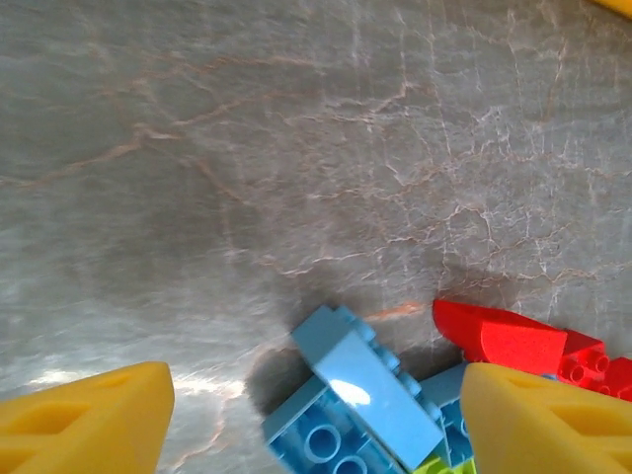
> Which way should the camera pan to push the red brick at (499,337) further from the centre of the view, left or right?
Left.
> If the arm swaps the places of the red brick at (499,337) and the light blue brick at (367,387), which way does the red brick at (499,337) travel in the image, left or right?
Left.
